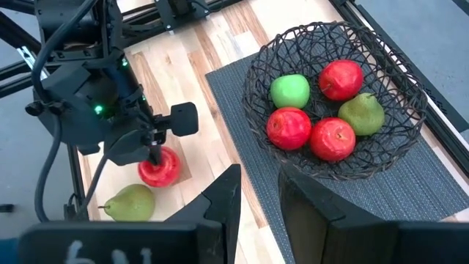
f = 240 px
Imagine sliding the red apple near (x=289, y=122) to where the basket near (x=316, y=43) is: how far left/right, up/down and forward/back does it go, by the camera's axes? Answer: right 8.7 cm / up 18.3 cm / forward 10.8 cm
Would you say the red apple is wider than 6.3 cm? Return a boolean. Answer: true
